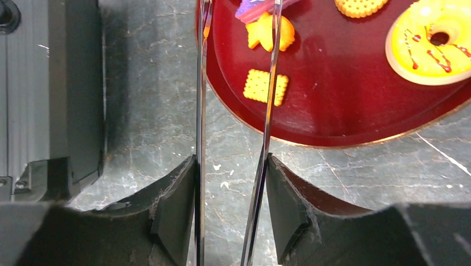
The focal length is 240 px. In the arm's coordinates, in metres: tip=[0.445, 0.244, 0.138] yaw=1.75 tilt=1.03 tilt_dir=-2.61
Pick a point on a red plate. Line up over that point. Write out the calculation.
Red plate: at (352, 105)
Where the gripper would land: (291, 154)
Offset right in the picture ≈ 0.062 m
Offset up in the picture ≈ 0.048 m
Picture right, in the arm's axes = (cos(yaw), sin(yaw)) = (cos(1.75), sin(1.75)) = (-0.178, 0.984)
Picture up, in the arm's axes = (-sin(yaw), cos(yaw)) = (-0.984, -0.178)
Move = offset right × picture right + offset up × picture up = 0.062 × (-0.178, 0.984) + 0.048 × (-0.984, -0.178) = (-0.058, 0.052) m
New position = tip + move = (0.445, 0.244) + (-0.058, 0.052) = (0.387, 0.296) m
Distance to move = √((-0.058)² + 0.052²) = 0.078 m
Lined up before moving (within 0.02 m)? 0.078 ≥ 0.02, so no
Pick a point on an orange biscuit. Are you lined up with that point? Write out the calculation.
Orange biscuit: at (255, 90)
Where the gripper would land: (291, 154)
Offset right in the picture ≈ -0.035 m
Offset up in the picture ≈ 0.071 m
Picture right, in the arm's axes = (cos(yaw), sin(yaw)) = (cos(1.75), sin(1.75)) = (-0.178, 0.984)
Picture up, in the arm's axes = (-sin(yaw), cos(yaw)) = (-0.984, -0.178)
Move = offset right × picture right + offset up × picture up = -0.035 × (-0.178, 0.984) + 0.071 × (-0.984, -0.178) = (-0.064, -0.047) m
New position = tip + move = (0.445, 0.244) + (-0.064, -0.047) = (0.381, 0.197) m
Distance to move = √((-0.064)² + (-0.047)²) = 0.079 m
Lined up (within 0.02 m)? 0.079 ≥ 0.02, so no
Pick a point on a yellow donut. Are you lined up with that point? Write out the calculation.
Yellow donut: at (429, 35)
Where the gripper would land: (291, 154)
Offset right in the picture ≈ 0.117 m
Offset up in the picture ≈ 0.094 m
Picture right, in the arm's axes = (cos(yaw), sin(yaw)) = (cos(1.75), sin(1.75)) = (-0.178, 0.984)
Picture up, in the arm's axes = (-sin(yaw), cos(yaw)) = (-0.984, -0.178)
Move = offset right × picture right + offset up × picture up = 0.117 × (-0.178, 0.984) + 0.094 × (-0.984, -0.178) = (-0.113, 0.098) m
New position = tip + move = (0.445, 0.244) + (-0.113, 0.098) = (0.332, 0.342) m
Distance to move = √((-0.113)² + 0.098²) = 0.150 m
Lined up (within 0.02 m)? 0.150 ≥ 0.02, so no
